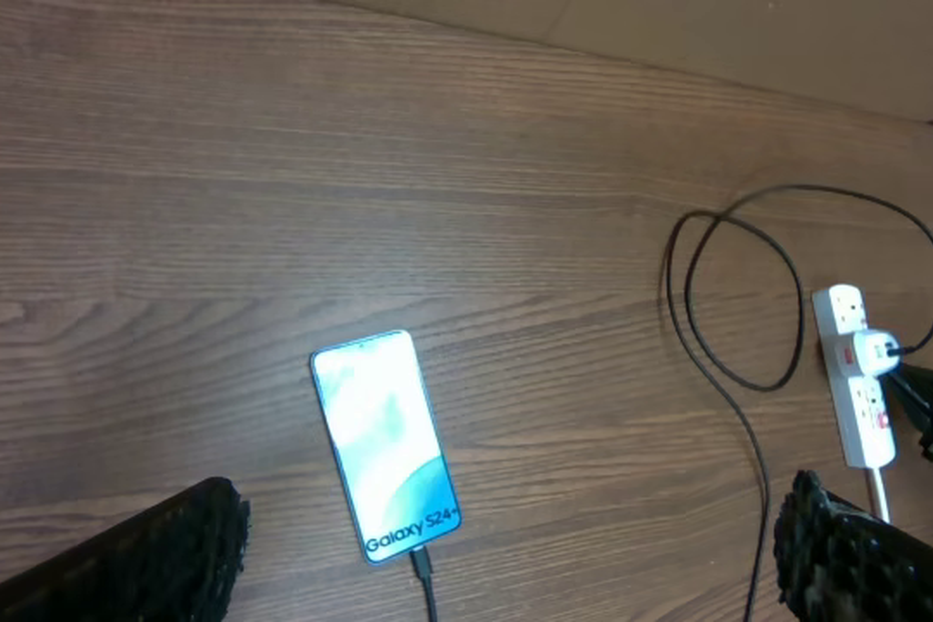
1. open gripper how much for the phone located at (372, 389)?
approximately 7.2 cm
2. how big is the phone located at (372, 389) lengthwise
approximately 15.7 cm
